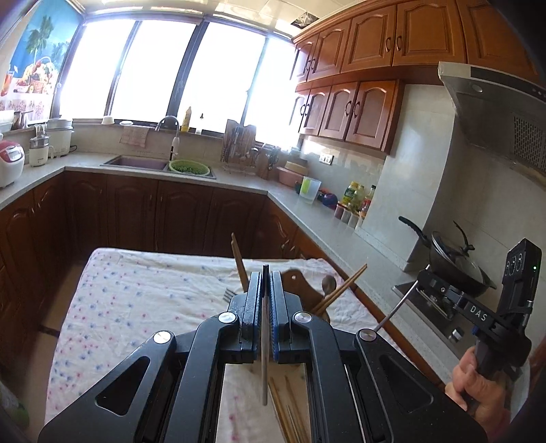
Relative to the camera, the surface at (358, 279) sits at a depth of 62 cm.
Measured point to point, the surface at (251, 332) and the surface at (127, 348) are 35 cm apart.
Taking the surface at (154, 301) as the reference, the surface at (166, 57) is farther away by 92 cm.
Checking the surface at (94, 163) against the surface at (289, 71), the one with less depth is the surface at (94, 163).
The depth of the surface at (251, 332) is 7 cm.
